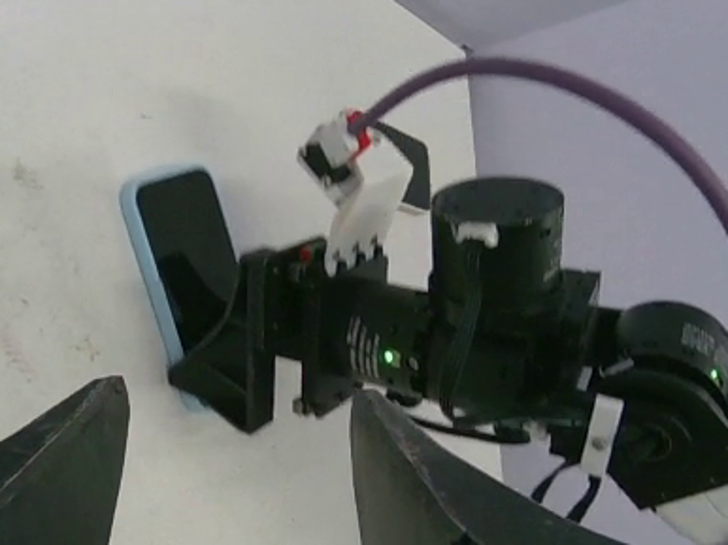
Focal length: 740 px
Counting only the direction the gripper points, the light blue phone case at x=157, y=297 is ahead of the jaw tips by 212 mm.
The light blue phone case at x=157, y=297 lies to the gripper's left.
